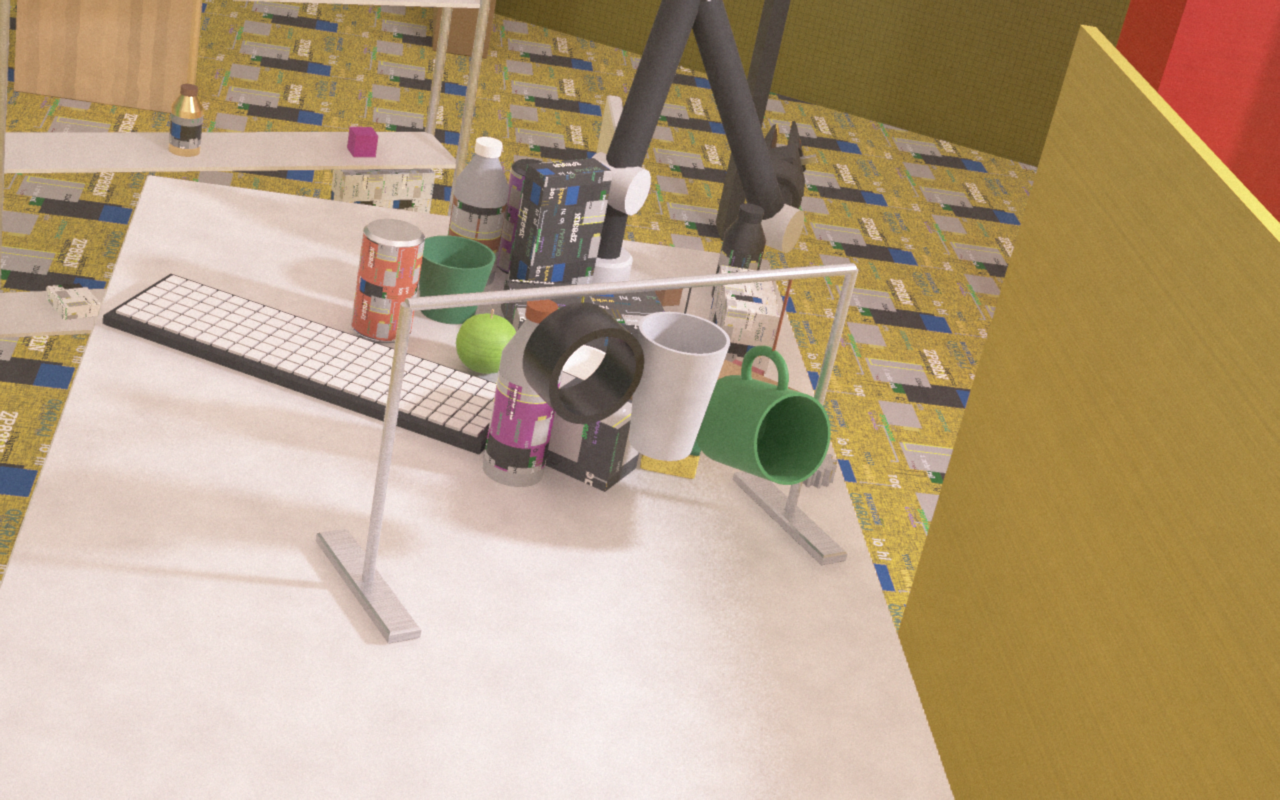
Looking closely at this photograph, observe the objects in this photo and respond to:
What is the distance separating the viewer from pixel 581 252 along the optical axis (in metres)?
2.25

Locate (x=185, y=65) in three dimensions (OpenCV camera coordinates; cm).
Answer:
(-103.2, -75.9, 438.4)

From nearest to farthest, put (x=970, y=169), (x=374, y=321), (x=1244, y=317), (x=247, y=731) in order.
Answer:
(x=247, y=731) → (x=1244, y=317) → (x=374, y=321) → (x=970, y=169)

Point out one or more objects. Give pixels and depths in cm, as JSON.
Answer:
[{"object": "bottle", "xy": [481, 199], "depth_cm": 221.5}, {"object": "cup", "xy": [453, 274], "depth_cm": 212.9}]

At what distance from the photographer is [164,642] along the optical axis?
1570 millimetres

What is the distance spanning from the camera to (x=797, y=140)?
2.60 metres

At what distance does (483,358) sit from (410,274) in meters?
0.12

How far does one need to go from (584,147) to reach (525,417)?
2.96m

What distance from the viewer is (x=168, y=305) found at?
2049mm

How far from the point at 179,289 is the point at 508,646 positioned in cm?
66.7

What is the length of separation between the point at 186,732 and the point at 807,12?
4098mm

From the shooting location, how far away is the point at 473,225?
2.23 m

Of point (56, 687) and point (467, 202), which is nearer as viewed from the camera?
point (56, 687)

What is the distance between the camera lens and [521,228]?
7.282 ft

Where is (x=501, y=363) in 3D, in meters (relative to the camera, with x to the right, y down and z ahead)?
(-0.133, -0.035, 1.848)

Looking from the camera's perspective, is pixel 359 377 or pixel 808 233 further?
pixel 808 233

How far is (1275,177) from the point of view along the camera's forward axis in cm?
369.9

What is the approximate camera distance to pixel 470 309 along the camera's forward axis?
7.124 ft
